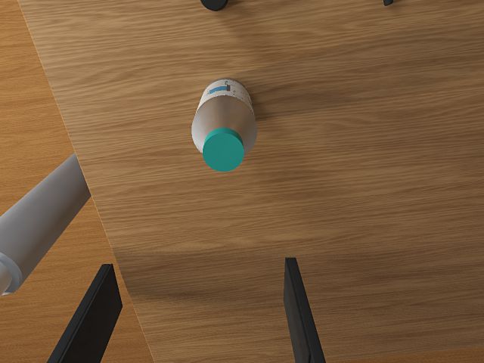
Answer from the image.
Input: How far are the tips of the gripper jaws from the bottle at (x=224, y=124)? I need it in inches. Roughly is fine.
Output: ~6 inches.
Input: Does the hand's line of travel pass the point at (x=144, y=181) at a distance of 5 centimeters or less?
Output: No.
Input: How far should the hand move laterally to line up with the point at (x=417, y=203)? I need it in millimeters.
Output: 264 millimeters to the right.
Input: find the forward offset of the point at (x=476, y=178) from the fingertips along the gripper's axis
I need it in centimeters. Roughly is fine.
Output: ~28 centimeters.
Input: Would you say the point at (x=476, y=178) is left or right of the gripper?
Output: Right.
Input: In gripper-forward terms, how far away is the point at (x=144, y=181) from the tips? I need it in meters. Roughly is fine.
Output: ~0.28 meters.
